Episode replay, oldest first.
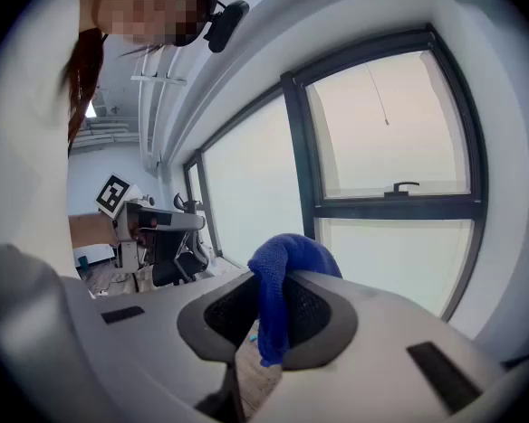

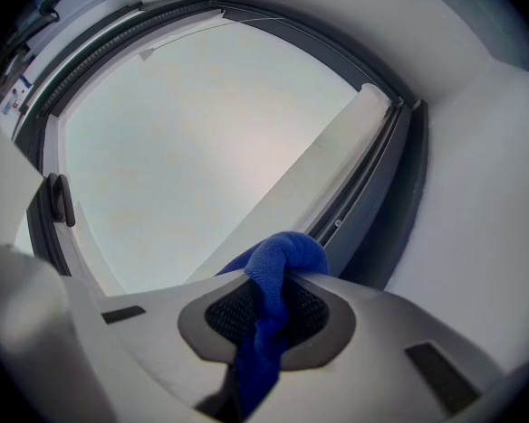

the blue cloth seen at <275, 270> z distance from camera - 8.9cm
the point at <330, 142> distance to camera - 21.0cm
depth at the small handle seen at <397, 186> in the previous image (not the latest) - 47.0cm
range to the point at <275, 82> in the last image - 21.1cm
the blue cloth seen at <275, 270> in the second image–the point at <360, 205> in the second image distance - 10.5cm
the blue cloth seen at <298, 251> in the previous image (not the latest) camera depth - 9.5cm
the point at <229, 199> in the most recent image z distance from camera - 18.2cm
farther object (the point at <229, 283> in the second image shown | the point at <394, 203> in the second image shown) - the point at <394, 203> in the second image shown
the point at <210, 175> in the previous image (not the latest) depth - 183.4cm
